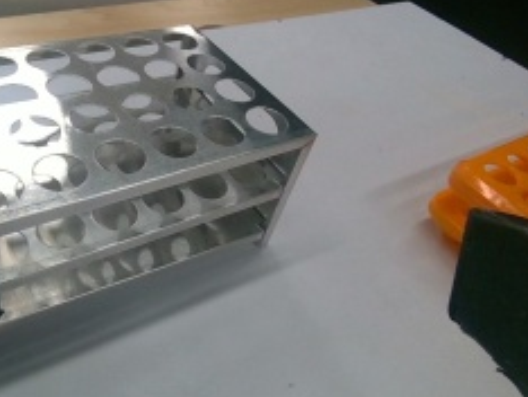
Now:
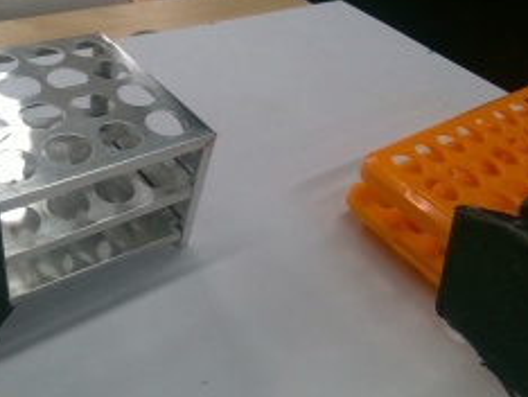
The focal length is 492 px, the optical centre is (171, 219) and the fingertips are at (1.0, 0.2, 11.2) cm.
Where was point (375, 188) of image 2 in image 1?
[464, 196]
